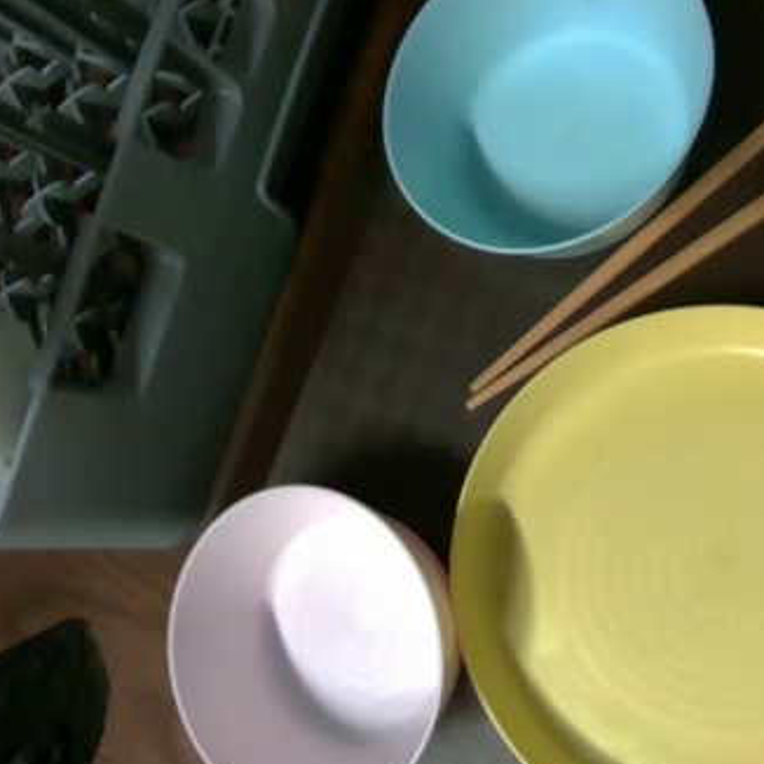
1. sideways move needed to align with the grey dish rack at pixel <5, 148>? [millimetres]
I'd say 258 millimetres to the left.
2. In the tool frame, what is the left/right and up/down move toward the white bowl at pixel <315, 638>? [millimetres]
To line the gripper up with the white bowl at pixel <315, 638> in its own frame, it should move 68 millimetres to the left and 152 millimetres down.
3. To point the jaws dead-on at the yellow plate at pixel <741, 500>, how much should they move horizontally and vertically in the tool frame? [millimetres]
The gripper should go 94 millimetres to the right and 69 millimetres down.
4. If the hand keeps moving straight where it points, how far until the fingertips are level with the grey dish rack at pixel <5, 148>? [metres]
Looks like 0.362 metres.
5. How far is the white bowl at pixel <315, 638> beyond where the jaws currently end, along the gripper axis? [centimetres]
I'd say 18.3 centimetres.
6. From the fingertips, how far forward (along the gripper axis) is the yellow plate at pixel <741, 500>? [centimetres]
Roughly 16.0 centimetres.
